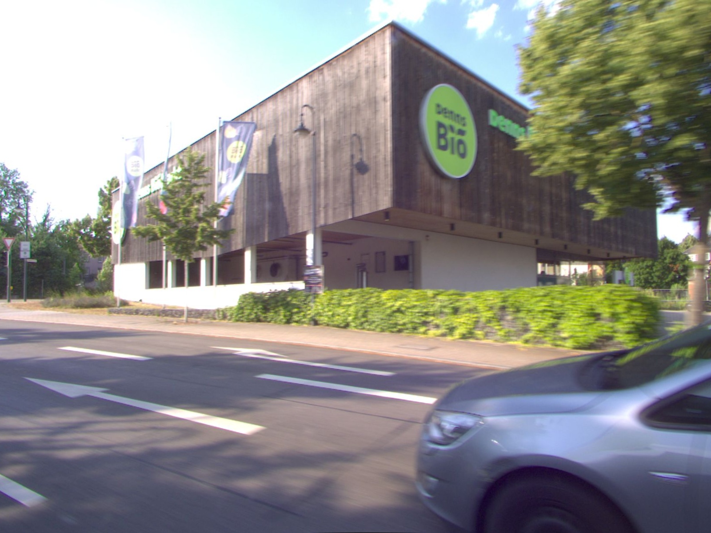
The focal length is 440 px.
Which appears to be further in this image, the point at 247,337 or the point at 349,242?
the point at 349,242

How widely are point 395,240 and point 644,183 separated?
1425 cm

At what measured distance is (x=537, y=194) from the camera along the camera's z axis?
19.7 m

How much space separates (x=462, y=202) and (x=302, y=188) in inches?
231

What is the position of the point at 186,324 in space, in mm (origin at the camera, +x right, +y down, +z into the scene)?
(-5712, 1886, 14872)

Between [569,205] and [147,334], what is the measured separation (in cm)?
2019

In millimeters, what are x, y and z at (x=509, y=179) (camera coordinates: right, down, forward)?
(6377, -3465, 17976)

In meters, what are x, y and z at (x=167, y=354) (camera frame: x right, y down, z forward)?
(-3.88, 1.75, 9.06)

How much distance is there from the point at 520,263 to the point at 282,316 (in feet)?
58.1

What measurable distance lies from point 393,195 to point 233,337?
6.00m

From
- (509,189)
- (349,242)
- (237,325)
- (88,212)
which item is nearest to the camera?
(237,325)

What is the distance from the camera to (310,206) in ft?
52.3

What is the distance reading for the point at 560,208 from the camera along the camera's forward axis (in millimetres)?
21397

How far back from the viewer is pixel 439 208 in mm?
14582

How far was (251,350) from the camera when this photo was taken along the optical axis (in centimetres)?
943

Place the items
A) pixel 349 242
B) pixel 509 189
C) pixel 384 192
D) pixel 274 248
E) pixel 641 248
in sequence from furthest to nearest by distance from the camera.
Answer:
pixel 641 248
pixel 274 248
pixel 349 242
pixel 509 189
pixel 384 192

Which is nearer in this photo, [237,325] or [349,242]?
[237,325]

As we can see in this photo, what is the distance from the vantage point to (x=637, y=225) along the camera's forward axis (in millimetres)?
30777

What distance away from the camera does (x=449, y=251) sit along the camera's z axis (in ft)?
71.3

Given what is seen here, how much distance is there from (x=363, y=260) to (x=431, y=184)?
9.28 m

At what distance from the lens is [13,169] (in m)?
69.1

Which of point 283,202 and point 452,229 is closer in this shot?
point 283,202

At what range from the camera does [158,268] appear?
36002 mm
